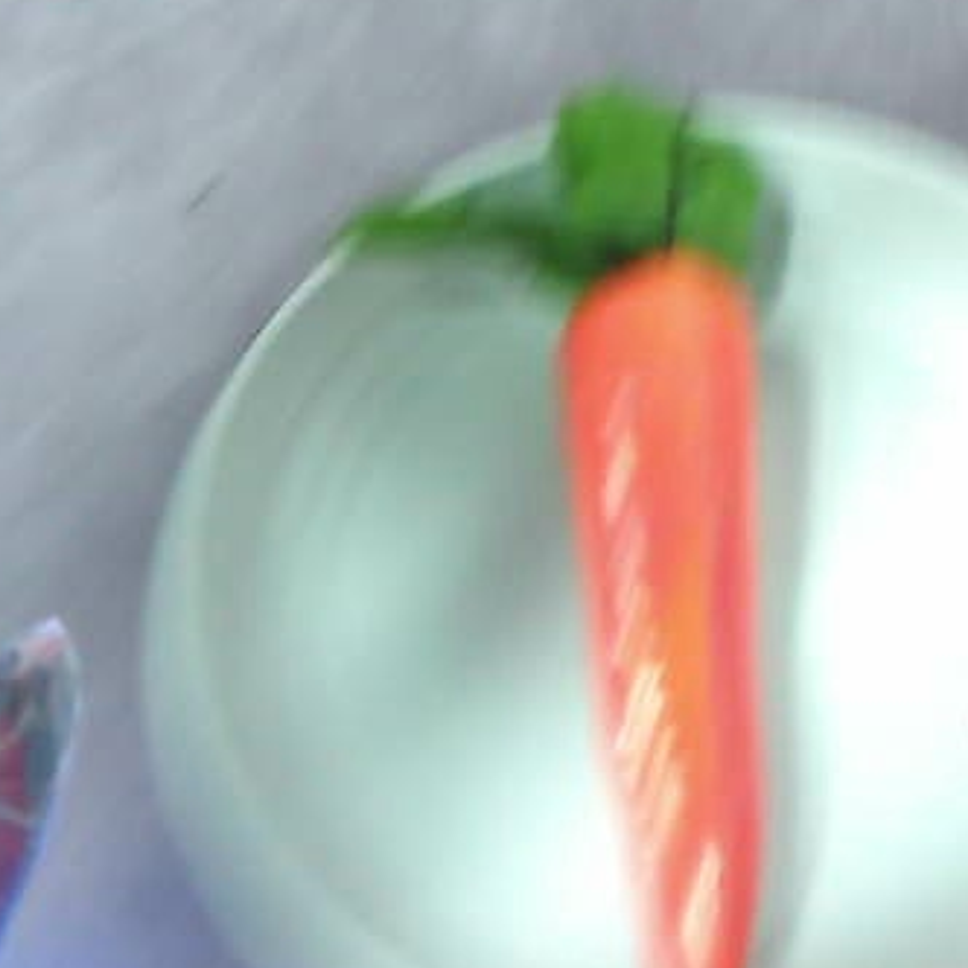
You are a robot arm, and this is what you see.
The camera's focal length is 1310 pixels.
Question: Lateral offset, tool tip to the carrot at pixel (639, 231), in centimetres? Roughly is fine.
Answer: right by 2 cm

Question: Find the depth of the carrot at pixel (639, 231). Use centimetres. Roughly is fine.
Answer: 26 cm

